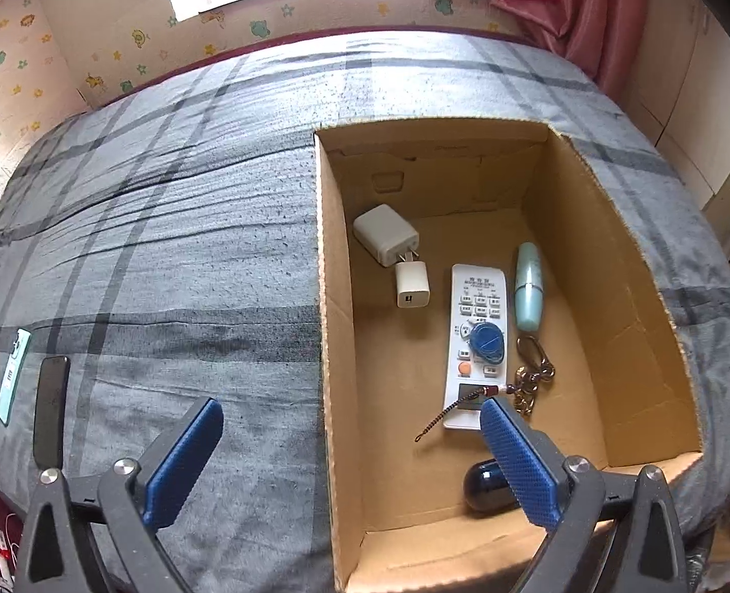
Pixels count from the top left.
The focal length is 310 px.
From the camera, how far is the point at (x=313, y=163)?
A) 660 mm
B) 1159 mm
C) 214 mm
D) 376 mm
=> D) 376 mm
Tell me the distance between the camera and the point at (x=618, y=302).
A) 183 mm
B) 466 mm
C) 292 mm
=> A) 183 mm
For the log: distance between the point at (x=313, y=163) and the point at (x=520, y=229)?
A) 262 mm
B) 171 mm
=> A) 262 mm
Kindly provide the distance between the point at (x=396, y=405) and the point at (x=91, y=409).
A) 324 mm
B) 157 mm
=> A) 324 mm
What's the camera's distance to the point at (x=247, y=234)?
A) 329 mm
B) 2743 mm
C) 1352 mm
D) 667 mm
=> A) 329 mm
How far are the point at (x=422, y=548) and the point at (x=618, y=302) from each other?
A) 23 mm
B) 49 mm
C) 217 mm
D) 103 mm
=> C) 217 mm
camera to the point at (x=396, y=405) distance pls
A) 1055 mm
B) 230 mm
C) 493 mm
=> B) 230 mm
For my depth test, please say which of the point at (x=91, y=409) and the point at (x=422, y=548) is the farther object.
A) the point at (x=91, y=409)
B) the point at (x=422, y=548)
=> A) the point at (x=91, y=409)
